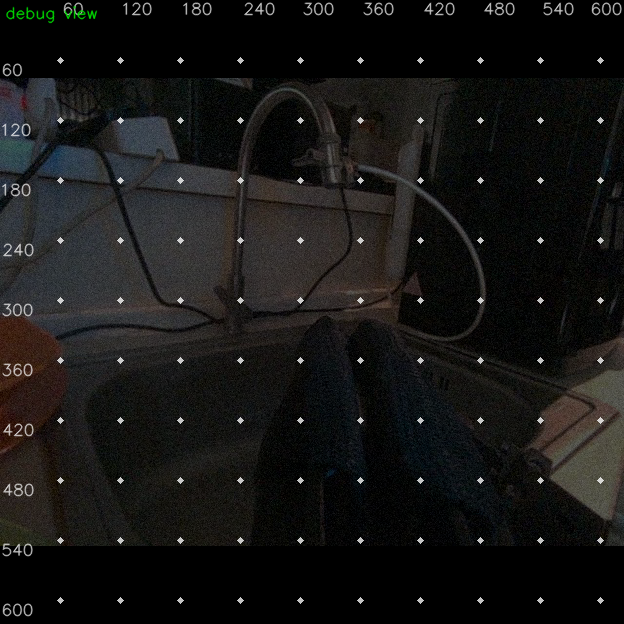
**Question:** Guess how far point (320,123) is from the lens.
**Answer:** 41.9 centimetres

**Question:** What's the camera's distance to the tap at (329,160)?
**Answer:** 41.2 centimetres

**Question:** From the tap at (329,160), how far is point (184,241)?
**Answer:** 26.5 centimetres

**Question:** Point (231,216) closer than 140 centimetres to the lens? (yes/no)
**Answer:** yes

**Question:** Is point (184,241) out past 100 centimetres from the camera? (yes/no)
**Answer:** no

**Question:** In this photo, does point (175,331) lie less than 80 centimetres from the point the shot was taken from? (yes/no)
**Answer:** yes

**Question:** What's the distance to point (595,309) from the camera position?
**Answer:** 56.7 centimetres

